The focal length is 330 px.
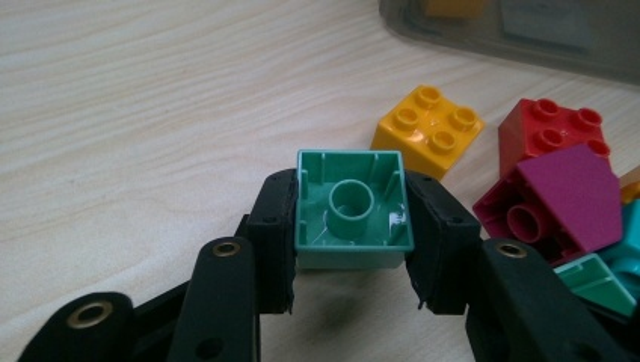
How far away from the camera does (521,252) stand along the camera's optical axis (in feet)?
0.224

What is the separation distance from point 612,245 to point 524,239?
22 millimetres

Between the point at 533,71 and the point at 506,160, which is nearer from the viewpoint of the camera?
the point at 506,160

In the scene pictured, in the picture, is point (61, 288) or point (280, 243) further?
point (61, 288)

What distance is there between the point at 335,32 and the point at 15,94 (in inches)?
6.32

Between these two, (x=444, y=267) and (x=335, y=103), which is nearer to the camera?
(x=444, y=267)

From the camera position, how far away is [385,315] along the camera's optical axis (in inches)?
4.26

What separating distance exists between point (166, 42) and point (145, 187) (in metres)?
0.091

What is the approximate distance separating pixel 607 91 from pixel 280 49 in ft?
0.578

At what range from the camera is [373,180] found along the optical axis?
108 mm

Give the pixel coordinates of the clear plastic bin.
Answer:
(530, 30)

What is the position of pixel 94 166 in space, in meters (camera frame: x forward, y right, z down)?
(0.132, -0.092, -0.006)

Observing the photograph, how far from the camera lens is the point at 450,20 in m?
0.188

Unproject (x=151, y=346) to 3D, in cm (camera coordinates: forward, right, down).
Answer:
(6.0, -3.1, 3.1)

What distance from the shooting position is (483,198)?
0.405ft

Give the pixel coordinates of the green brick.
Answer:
[355, 211]

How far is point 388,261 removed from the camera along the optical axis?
0.090 meters

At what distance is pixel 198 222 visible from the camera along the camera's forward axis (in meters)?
0.122

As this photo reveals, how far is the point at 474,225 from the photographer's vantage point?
72 millimetres
